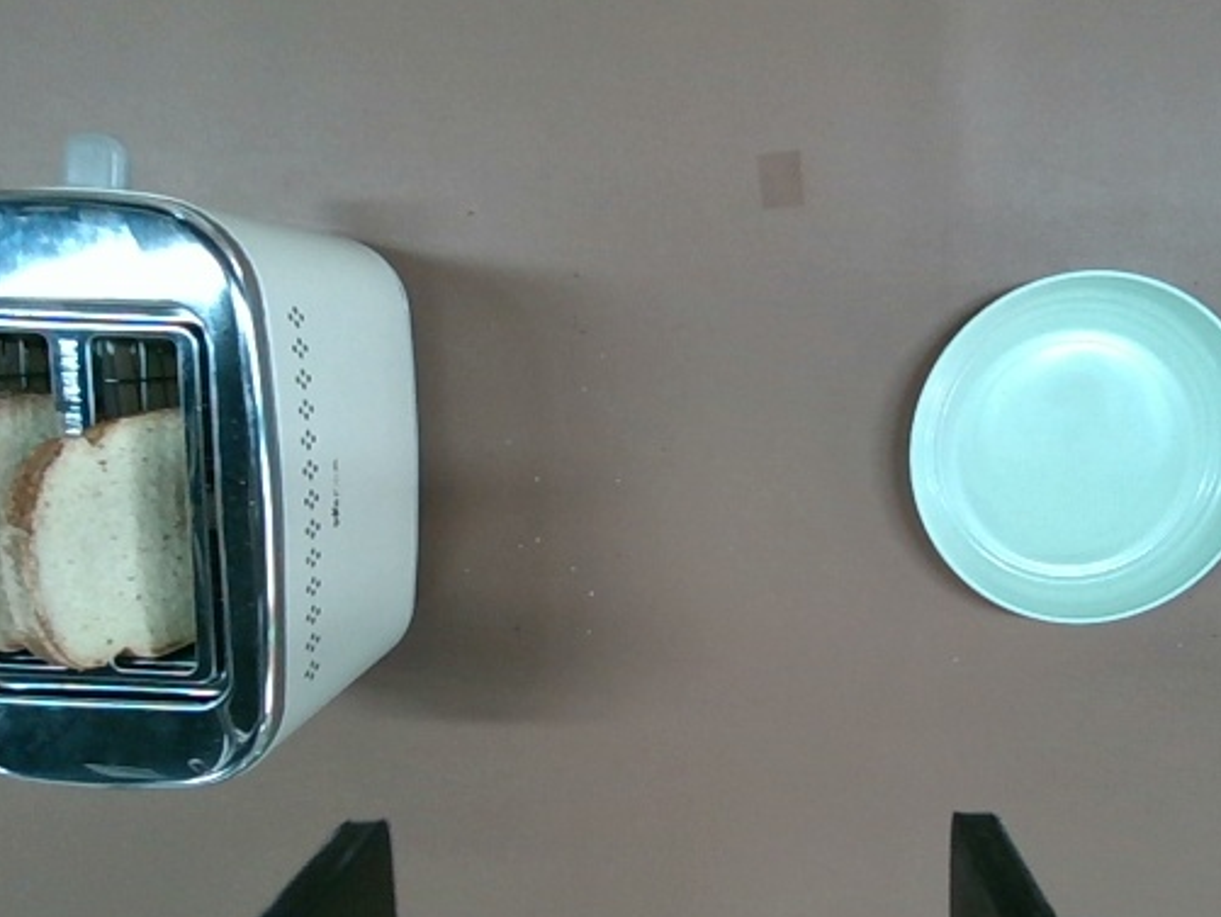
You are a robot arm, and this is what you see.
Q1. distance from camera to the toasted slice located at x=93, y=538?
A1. 36.2 cm.

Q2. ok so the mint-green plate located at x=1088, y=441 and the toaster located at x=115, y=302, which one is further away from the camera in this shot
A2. The mint-green plate.

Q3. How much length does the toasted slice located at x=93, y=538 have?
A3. 9.3 cm.

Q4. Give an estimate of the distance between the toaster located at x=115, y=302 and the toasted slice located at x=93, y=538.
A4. 9.2 cm.

